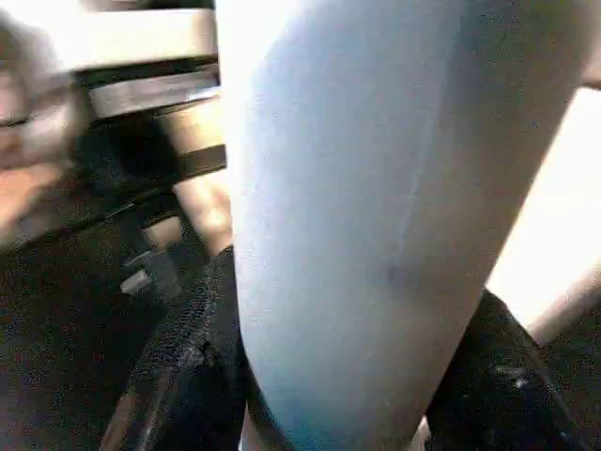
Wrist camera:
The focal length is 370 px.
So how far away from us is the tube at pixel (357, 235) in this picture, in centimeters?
4.9 centimeters
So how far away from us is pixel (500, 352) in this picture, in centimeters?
6.5 centimeters
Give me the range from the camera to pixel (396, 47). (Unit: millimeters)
37 millimeters
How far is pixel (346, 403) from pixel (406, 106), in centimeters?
5.1 centimeters
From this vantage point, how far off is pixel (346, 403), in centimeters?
6.5 centimeters
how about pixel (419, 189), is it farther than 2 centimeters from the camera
Yes
